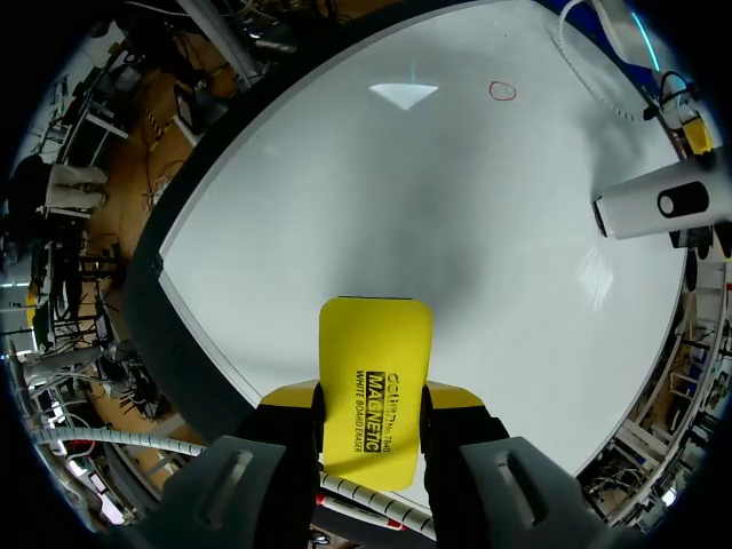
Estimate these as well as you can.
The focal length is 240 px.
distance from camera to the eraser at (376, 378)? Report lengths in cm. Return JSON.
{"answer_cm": 9.0}

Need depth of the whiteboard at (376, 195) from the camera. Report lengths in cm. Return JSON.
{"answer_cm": 16.9}

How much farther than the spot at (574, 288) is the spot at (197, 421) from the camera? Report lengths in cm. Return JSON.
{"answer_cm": 3.3}

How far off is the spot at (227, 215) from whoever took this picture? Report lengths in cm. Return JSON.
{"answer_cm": 17.9}

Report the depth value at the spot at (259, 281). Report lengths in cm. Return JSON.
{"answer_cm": 17.7}

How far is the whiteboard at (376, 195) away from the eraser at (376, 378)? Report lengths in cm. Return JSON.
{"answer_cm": 12.8}

